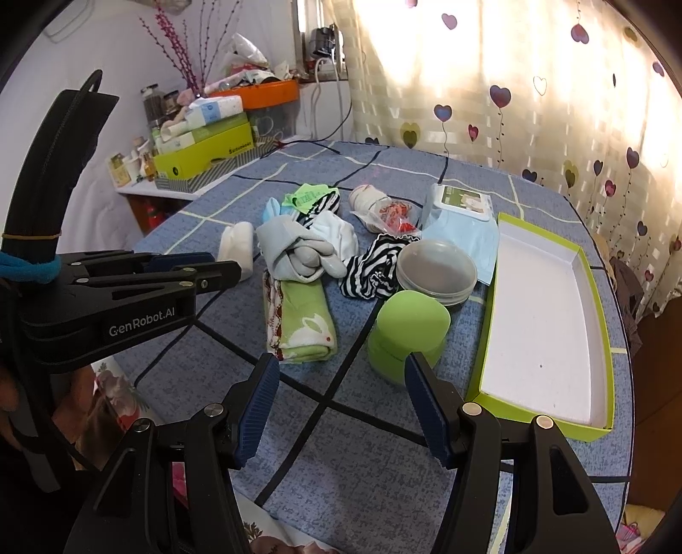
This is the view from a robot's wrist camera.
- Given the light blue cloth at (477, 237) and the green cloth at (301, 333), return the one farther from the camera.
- The light blue cloth
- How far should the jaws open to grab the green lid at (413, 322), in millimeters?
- 47 millimeters
